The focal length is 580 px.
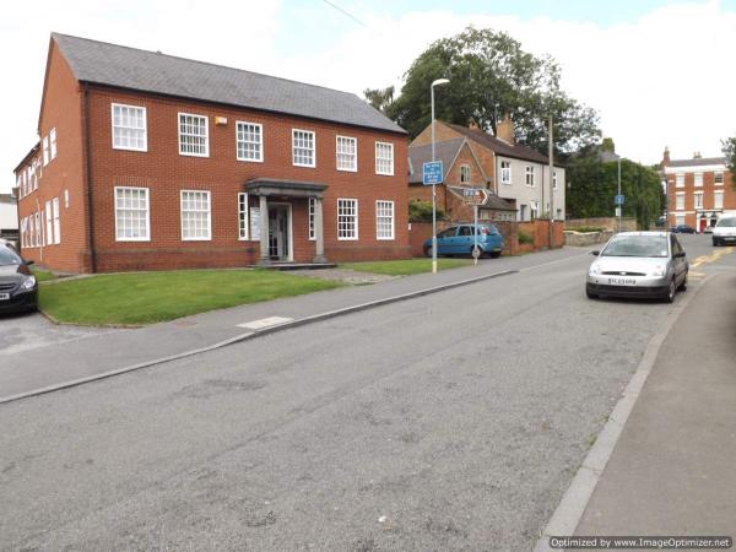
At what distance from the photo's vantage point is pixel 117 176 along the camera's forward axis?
2125 cm

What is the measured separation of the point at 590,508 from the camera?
371cm

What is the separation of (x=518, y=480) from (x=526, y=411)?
5.29 feet

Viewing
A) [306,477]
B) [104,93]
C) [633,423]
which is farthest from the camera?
[104,93]

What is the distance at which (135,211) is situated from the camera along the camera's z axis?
2162 centimetres

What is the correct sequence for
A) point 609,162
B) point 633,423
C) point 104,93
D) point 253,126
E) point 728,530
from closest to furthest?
1. point 728,530
2. point 633,423
3. point 104,93
4. point 253,126
5. point 609,162

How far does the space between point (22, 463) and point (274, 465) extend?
84.4 inches

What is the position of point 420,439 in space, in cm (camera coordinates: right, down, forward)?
(45, 142, 503)

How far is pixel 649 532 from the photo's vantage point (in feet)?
11.2

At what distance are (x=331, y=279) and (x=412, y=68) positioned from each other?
46.2 metres

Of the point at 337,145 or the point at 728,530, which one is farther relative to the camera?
the point at 337,145

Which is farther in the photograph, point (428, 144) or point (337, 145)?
point (428, 144)

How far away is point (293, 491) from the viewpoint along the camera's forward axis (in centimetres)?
408

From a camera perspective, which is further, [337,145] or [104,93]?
[337,145]

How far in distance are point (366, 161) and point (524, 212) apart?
24.7 m

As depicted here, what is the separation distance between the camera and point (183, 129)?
22750 mm

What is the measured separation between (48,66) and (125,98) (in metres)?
7.03

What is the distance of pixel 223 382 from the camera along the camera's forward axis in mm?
7238

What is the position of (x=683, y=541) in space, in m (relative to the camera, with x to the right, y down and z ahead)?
(1.81, 1.52, 3.32)

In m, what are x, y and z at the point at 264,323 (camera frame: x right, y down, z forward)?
(-1.97, 0.90, 11.03)

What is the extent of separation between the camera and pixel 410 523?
3.60 m

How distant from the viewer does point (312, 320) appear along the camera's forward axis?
37.8 ft

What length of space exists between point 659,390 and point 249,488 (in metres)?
4.53
